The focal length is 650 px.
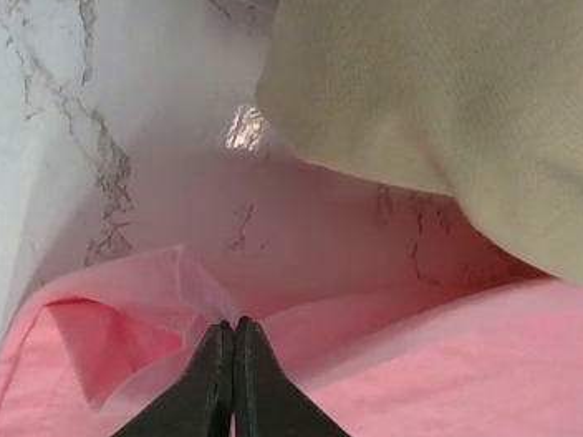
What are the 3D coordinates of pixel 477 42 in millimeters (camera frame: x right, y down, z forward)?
(42, -39, 151)

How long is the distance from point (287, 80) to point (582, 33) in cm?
6.8

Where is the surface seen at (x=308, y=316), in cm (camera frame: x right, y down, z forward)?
(0.6, 3.7, 24.6)

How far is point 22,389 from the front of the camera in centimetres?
22.0

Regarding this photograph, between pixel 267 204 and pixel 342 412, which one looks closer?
pixel 267 204

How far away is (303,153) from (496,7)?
0.176 ft

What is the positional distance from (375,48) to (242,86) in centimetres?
6.5

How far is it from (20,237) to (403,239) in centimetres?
13.7

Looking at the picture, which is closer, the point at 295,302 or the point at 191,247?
the point at 191,247

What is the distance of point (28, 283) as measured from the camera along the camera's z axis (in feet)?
0.685

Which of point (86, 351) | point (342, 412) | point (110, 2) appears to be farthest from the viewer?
point (342, 412)

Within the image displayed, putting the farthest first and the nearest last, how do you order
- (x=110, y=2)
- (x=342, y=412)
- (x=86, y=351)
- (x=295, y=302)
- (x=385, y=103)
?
(x=342, y=412) → (x=295, y=302) → (x=86, y=351) → (x=110, y=2) → (x=385, y=103)

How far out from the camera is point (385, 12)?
0.480 ft

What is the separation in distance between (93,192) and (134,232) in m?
0.020

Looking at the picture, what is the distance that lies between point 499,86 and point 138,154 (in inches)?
4.22

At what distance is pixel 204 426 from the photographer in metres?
0.085

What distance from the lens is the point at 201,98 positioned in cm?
20.1

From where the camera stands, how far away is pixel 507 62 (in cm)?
15.4

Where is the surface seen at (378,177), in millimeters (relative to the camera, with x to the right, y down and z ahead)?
(22, -10, 168)

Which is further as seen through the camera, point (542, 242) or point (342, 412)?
point (342, 412)

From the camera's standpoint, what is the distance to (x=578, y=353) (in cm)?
30.0

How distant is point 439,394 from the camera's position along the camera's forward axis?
0.931 ft

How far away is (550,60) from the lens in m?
0.156
